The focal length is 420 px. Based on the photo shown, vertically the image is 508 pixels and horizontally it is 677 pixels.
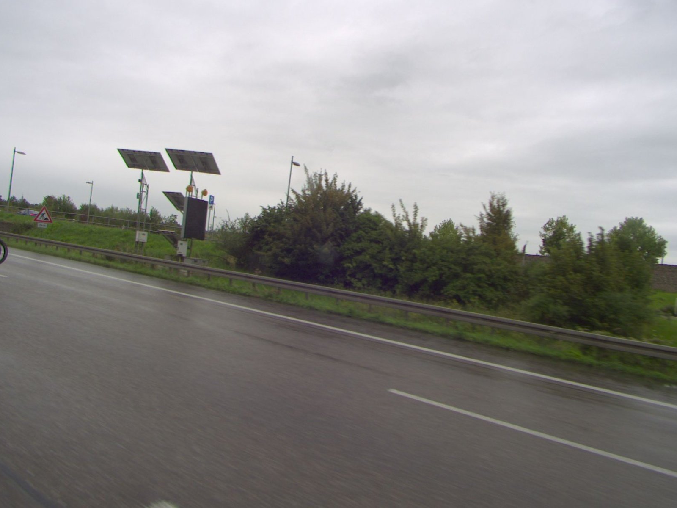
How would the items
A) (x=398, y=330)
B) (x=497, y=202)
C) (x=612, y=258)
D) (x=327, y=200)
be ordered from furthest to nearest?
(x=327, y=200)
(x=497, y=202)
(x=612, y=258)
(x=398, y=330)

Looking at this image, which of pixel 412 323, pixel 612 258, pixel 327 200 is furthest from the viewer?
pixel 327 200

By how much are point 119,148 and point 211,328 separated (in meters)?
20.5

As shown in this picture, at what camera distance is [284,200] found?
23086 millimetres

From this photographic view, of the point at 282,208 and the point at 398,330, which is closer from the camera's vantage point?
the point at 398,330

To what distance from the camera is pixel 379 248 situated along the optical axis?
1940 cm

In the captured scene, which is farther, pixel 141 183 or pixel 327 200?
pixel 141 183

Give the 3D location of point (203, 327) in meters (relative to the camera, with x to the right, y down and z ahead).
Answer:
(-2.64, 1.38, 8.03)

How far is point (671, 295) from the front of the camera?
30569 mm

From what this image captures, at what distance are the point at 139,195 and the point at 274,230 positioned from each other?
9.22 m

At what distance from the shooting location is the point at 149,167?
989 inches

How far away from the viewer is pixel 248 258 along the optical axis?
23.8m

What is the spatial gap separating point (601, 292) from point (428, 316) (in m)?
5.56

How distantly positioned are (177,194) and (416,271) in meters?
13.1

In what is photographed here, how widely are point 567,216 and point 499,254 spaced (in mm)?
51142

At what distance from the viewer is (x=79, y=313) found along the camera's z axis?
7.69 metres

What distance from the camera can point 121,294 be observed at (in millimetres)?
11088

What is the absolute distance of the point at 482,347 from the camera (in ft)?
37.2

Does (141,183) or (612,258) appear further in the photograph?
(141,183)

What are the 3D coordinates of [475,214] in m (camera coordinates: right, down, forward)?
(6.25, -1.71, 19.28)

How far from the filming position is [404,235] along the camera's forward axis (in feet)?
64.7

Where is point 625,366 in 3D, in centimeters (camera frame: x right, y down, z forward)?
(690, 261, 1017)

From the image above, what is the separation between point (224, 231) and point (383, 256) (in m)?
10.4
